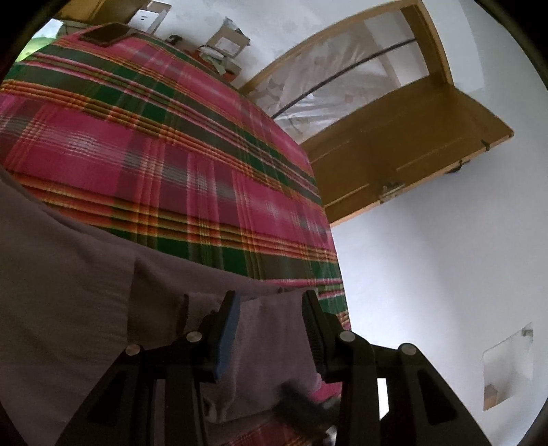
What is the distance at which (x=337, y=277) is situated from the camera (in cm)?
46.0

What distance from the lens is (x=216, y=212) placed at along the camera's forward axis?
242mm

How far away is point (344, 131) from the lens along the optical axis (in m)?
1.524

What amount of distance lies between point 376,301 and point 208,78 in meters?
1.385

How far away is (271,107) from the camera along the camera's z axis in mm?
1552

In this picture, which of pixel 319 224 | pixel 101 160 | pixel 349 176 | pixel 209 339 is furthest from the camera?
pixel 349 176

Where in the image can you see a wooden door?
(404,144)

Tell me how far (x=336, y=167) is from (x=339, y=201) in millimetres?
325

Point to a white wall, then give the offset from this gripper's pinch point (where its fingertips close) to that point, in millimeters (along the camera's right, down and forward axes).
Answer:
(445, 274), offset (1031, 169, 791)

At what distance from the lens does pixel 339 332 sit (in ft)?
0.279

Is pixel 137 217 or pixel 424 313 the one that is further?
pixel 424 313

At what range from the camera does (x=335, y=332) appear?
0.281 ft

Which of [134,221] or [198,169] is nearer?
[134,221]

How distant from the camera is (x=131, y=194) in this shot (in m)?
0.160

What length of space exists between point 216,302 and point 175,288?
0.121ft

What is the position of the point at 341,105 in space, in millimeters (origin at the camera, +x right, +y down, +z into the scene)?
(621, -1208, 1531)

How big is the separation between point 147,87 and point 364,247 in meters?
1.411

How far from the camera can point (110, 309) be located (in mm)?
90

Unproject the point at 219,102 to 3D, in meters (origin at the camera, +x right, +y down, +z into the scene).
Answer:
(-0.107, -0.282, 0.354)
